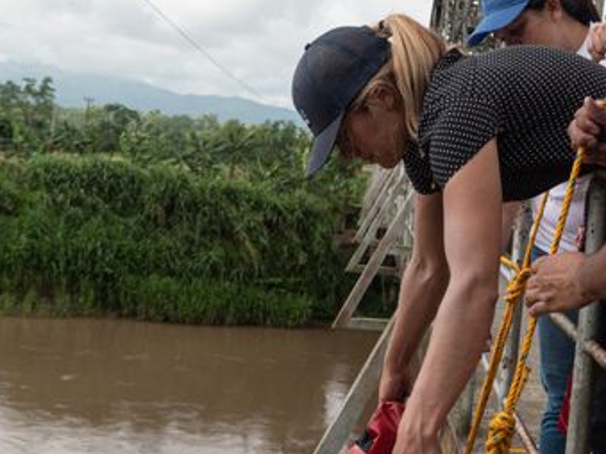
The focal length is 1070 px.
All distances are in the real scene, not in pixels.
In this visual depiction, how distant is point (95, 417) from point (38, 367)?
2232 millimetres

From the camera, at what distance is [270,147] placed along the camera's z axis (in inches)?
746

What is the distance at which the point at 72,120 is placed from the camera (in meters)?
28.3

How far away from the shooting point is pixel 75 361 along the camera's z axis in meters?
11.8

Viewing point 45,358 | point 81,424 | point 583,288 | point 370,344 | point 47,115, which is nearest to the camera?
point 583,288

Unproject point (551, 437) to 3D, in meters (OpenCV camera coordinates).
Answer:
(0.74, 0.63, 3.10)

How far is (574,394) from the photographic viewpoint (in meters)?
2.18

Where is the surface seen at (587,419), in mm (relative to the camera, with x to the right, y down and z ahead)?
(587, 396, 2143)

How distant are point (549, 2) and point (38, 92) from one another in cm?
3378

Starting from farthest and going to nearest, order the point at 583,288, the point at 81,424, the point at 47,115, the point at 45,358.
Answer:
the point at 47,115
the point at 45,358
the point at 81,424
the point at 583,288

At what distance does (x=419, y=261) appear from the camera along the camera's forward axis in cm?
279

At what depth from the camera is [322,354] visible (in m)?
12.9

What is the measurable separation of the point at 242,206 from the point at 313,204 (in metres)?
1.05

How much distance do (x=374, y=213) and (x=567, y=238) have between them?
37.3 feet

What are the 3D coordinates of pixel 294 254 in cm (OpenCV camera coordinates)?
(-11, 40, 1547)

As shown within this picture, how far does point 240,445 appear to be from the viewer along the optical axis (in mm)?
8664

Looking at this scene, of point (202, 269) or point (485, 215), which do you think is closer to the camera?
point (485, 215)

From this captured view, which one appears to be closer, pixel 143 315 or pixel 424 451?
pixel 424 451

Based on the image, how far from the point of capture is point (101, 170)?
1588cm

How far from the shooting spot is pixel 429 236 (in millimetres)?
2692

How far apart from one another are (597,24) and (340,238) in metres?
12.5

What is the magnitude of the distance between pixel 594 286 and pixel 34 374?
32.6 ft

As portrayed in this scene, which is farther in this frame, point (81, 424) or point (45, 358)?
point (45, 358)
